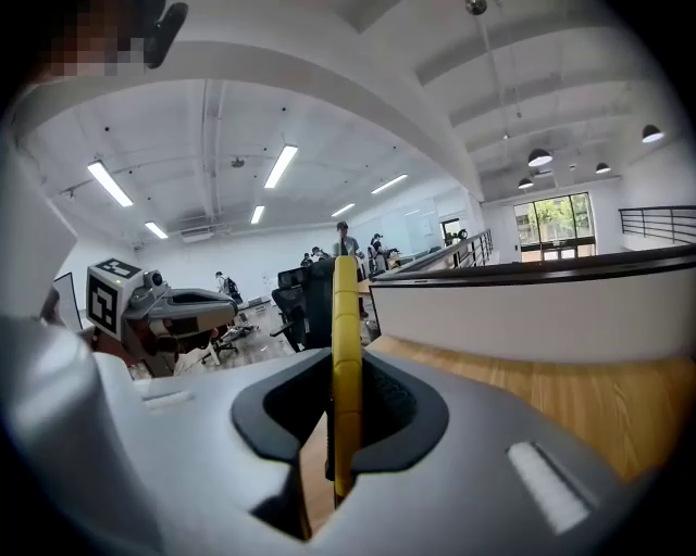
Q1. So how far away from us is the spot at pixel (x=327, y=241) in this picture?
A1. It's about 21.1 feet away.

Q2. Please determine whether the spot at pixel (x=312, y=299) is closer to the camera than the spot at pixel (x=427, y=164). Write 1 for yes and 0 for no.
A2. 1

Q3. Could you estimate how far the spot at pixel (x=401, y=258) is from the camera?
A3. 16.2 feet or so.

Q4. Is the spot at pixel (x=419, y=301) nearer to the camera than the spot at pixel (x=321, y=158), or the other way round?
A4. The spot at pixel (x=419, y=301).

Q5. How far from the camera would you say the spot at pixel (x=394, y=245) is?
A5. I'd estimate 17.8 feet.

